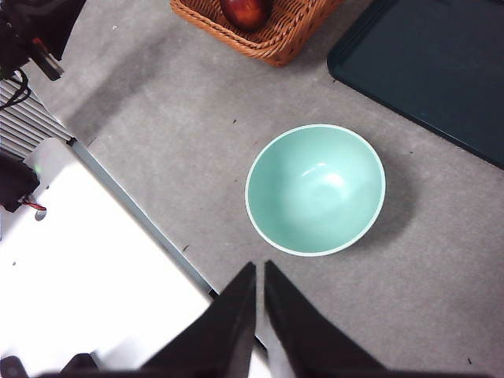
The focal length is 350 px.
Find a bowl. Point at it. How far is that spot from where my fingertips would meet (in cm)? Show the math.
Where the fingertips would meet: at (261, 273), depth ≈ 12.3 cm
Bowl: at (316, 184), depth ≈ 35.9 cm
Forward = object depth - fingertip depth = 35.9 - 12.3 = 23.6 cm
Right of the fingertips ≈ 5.8 cm
Down from the fingertips ≈ -3.3 cm
Distance = √(forward² + right² + down²) = √(23.6² + 5.8² + (-3.3)²) = 24.5 cm
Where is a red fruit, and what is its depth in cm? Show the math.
Pixel: (247, 15)
Opposite edges: (225, 15), (269, 15)
Size in pixels = 269 - 225 = 44 px
Actual size ≈ 5.3 cm
Depth = focal length · actual size / size in pixels = 350 · 5.3 / 44 = 42.2 cm
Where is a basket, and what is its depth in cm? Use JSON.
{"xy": [277, 42], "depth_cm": 36.3}
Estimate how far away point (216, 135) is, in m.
0.423
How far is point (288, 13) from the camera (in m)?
0.440
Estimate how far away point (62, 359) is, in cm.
38.8
